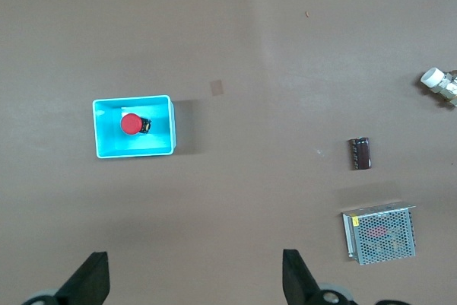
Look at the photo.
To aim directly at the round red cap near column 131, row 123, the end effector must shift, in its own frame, up.
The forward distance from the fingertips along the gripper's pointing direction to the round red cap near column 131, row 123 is 14.7in.
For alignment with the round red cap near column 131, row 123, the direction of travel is left.
